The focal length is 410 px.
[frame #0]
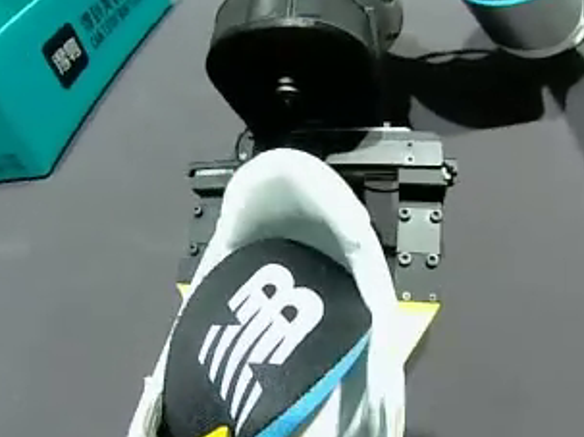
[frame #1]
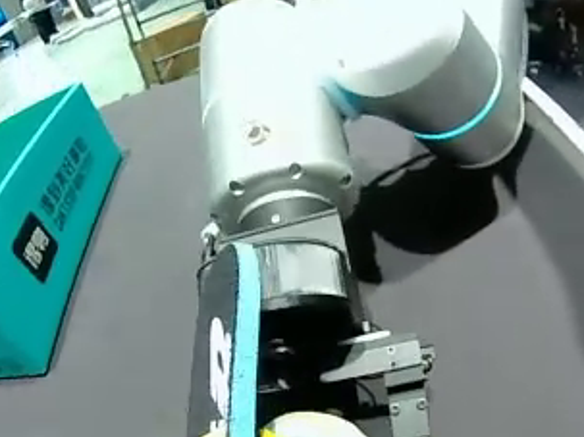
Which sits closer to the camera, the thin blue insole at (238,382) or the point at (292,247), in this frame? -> The thin blue insole at (238,382)
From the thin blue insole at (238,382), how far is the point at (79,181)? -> Approximately 43.1cm
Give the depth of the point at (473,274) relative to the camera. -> Approximately 31.5cm
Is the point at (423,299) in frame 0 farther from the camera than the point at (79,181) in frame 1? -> No
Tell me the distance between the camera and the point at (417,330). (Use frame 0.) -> Approximately 15.6cm
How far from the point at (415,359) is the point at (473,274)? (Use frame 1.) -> Approximately 15.8cm
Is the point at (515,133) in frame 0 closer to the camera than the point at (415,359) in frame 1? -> No
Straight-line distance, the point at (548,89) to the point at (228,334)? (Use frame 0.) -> Approximately 39.0cm
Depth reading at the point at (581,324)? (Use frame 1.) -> Approximately 25.8cm
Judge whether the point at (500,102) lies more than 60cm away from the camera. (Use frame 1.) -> No
